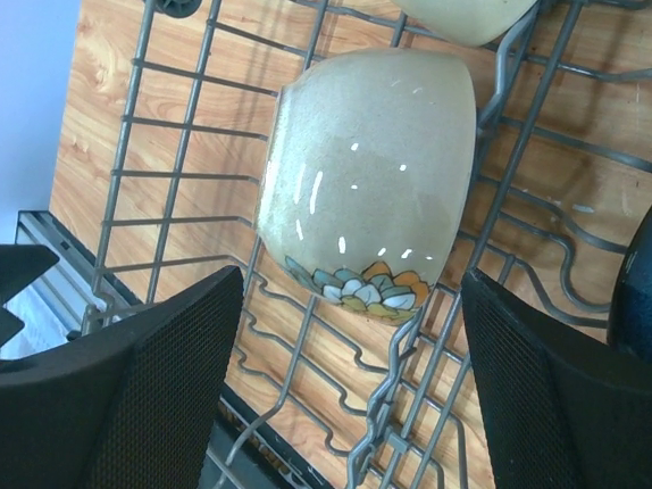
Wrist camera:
the patterned bowl at pixel (373,137) lateral offset from jaws: right by 7 millimeters
the patterned bowl at pixel (373,137) offset from the gripper tips along pointing direction: 38 millimeters
